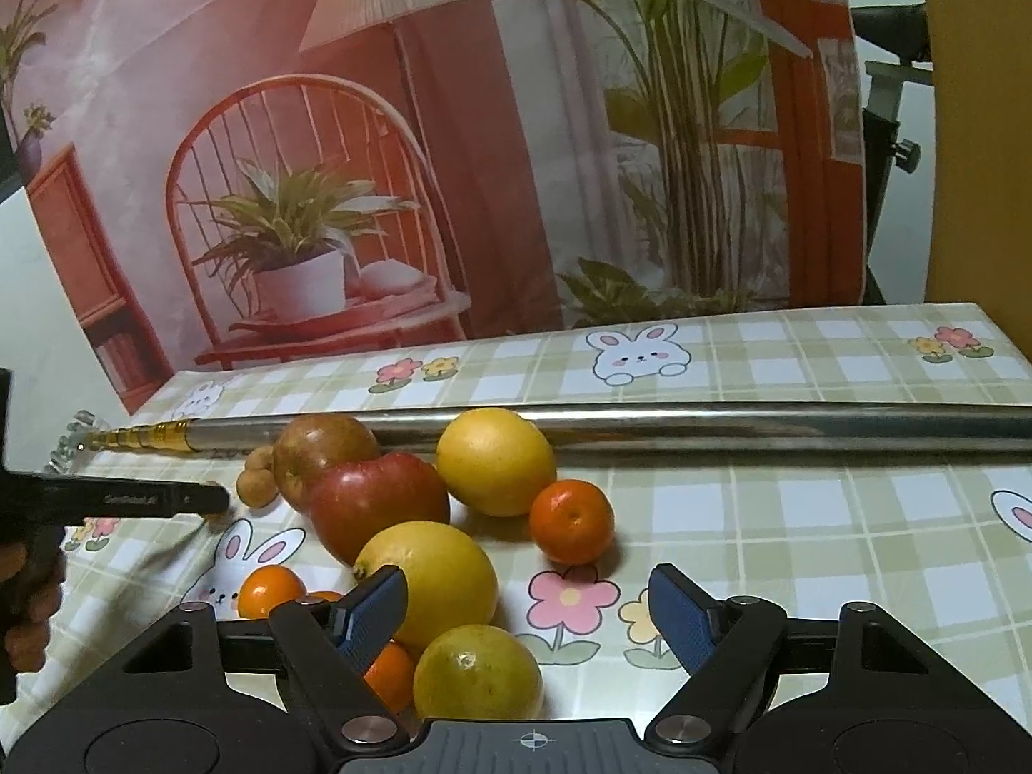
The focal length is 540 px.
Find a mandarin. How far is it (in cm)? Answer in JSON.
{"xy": [572, 523], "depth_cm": 23.4}
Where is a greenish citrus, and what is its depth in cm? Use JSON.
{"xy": [478, 675], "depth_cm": 16.9}
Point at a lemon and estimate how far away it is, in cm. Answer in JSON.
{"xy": [431, 578], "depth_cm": 19.9}
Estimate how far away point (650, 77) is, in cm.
45.0
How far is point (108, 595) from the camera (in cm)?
29.2
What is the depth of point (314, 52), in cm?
44.6
